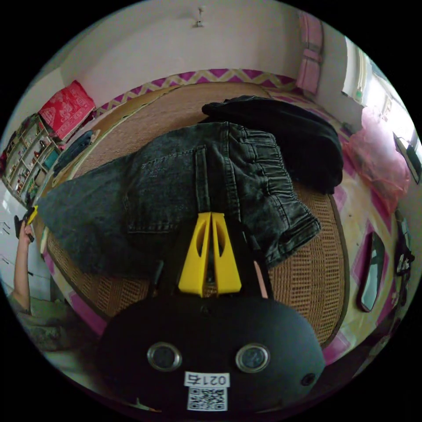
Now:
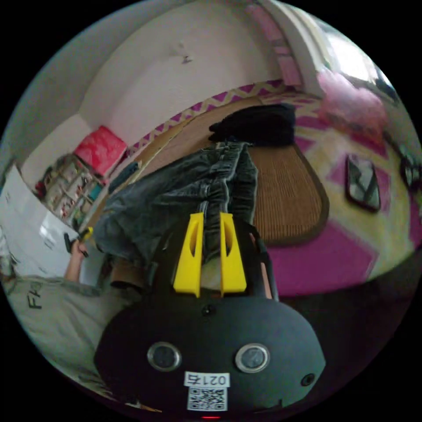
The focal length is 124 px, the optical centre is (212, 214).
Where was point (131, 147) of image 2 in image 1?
[99, 107]
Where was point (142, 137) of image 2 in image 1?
[113, 98]
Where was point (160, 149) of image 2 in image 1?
[124, 117]
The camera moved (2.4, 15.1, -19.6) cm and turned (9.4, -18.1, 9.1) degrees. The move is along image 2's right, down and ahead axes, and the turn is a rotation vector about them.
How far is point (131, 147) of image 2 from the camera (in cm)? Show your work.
In image 1: (99, 107)
Lens distortion: too large to triangulate
Estimated depth: about 211.6 cm
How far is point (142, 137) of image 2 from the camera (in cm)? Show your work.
In image 1: (113, 98)
Lens distortion: too large to triangulate
Estimated depth: about 191.4 cm
